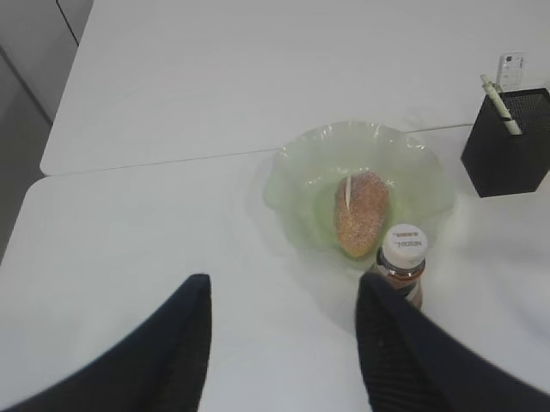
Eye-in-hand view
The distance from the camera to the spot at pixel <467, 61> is 28.1 inches.
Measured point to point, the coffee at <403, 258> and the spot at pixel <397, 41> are 22.5 inches apart.
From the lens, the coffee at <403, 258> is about 12.3 inches away.
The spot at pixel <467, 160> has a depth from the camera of 22.0 inches.
